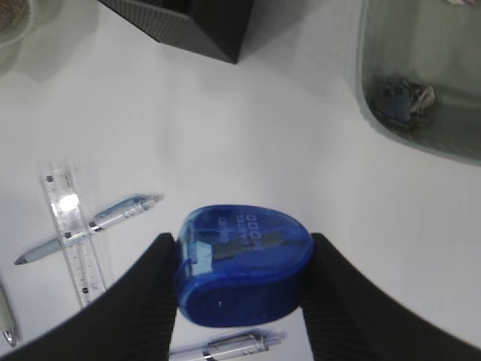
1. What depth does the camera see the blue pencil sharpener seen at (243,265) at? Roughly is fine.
The camera is 10 cm from the blue pencil sharpener seen at (243,265).
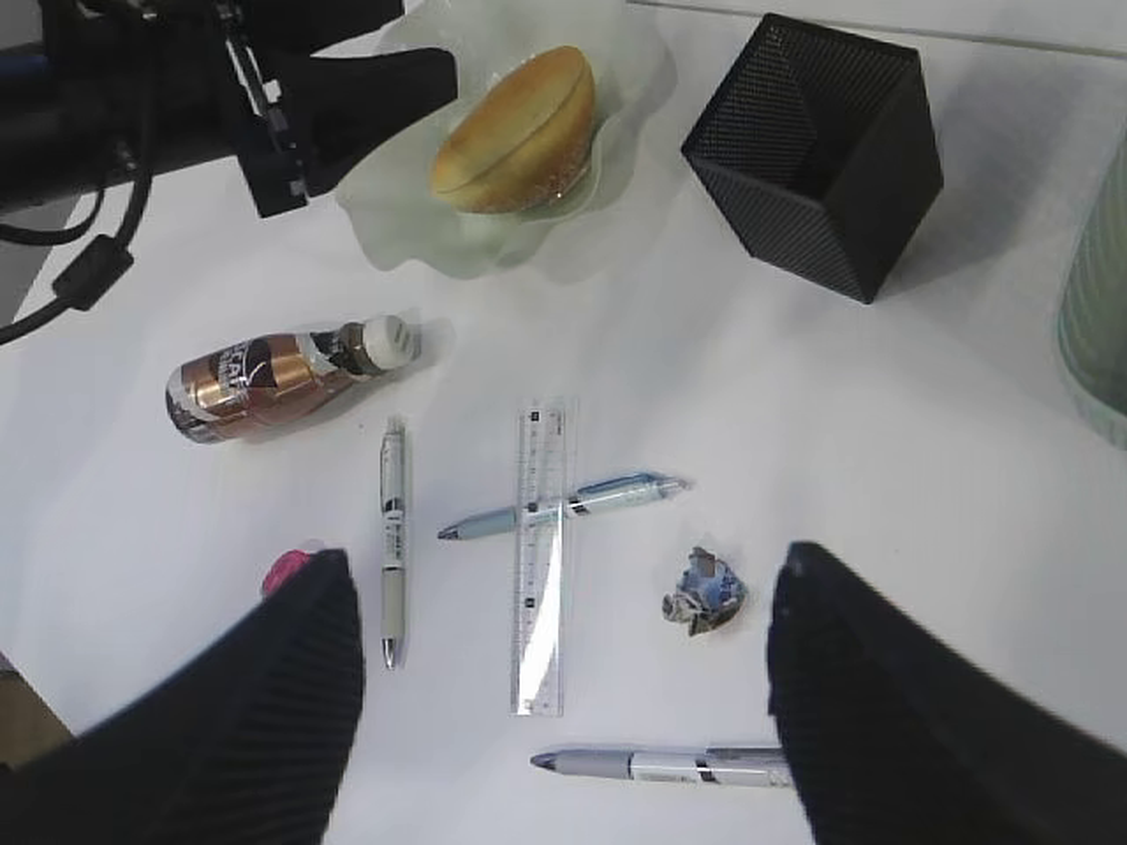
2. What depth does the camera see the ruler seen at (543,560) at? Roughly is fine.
The camera is 47 cm from the ruler seen at (543,560).
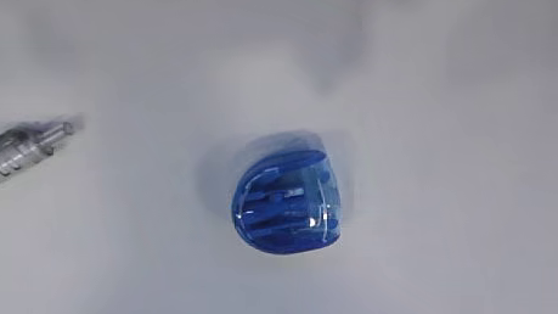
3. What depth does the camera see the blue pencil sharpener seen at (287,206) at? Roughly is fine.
The camera is 22 cm from the blue pencil sharpener seen at (287,206).
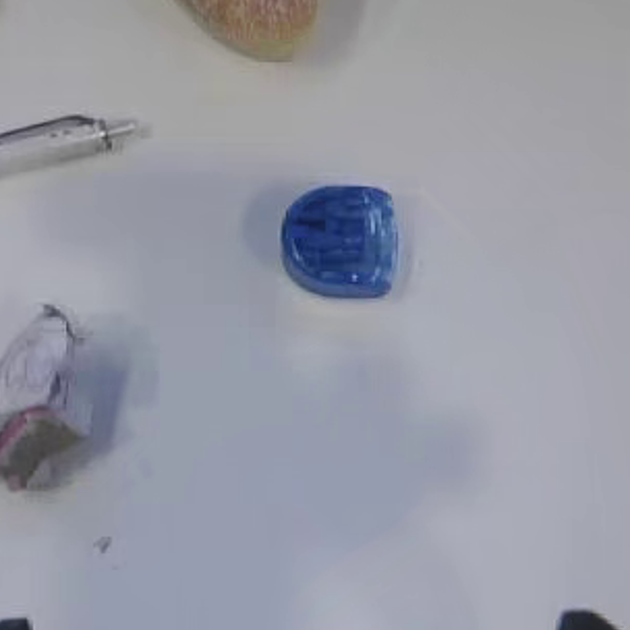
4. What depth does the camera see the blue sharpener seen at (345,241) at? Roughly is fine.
The camera is 34 cm from the blue sharpener seen at (345,241).
